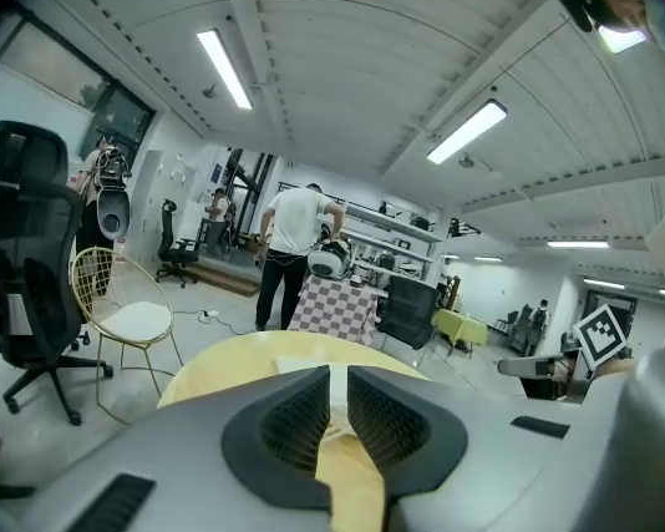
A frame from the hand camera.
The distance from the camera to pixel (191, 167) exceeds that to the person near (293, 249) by 1.03 m.
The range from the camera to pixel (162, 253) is 2.19 m.
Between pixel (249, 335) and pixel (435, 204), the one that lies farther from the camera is pixel (435, 204).
